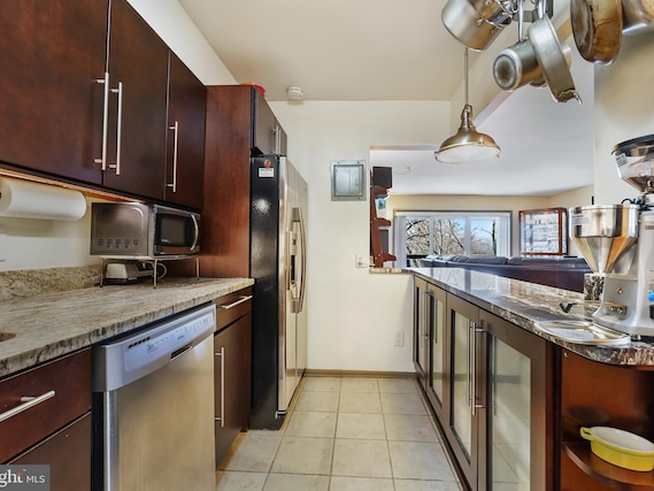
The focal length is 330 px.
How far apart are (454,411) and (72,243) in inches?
79.6

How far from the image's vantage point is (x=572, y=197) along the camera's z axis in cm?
689

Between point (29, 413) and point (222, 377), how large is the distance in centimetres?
104

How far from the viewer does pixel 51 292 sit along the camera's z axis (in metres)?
1.43

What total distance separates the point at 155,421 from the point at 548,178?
686 cm

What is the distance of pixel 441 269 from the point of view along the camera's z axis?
2984 millimetres

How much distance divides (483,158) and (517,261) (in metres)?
1.73

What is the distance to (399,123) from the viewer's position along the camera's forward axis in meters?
3.05

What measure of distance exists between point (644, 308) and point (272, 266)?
68.0 inches

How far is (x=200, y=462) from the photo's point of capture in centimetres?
128

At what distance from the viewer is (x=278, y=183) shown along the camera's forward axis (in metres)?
2.10

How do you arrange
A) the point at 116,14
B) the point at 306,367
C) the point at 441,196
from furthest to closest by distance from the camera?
the point at 441,196, the point at 306,367, the point at 116,14

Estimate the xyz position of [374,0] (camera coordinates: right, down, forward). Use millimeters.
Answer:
(268, -1376, 1868)

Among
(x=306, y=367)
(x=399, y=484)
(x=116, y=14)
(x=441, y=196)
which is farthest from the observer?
(x=441, y=196)

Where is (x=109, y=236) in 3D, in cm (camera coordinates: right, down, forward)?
(-99, -4, 157)

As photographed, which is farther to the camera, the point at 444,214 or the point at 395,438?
the point at 444,214

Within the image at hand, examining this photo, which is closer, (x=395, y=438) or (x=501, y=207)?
(x=395, y=438)

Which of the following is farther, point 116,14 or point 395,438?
point 395,438

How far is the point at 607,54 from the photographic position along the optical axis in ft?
3.57

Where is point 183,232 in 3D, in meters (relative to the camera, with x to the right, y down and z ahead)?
(-0.77, -0.07, 1.82)

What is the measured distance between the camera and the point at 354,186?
3.00 meters

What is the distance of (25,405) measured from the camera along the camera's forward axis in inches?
26.2

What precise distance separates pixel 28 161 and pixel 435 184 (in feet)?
21.1
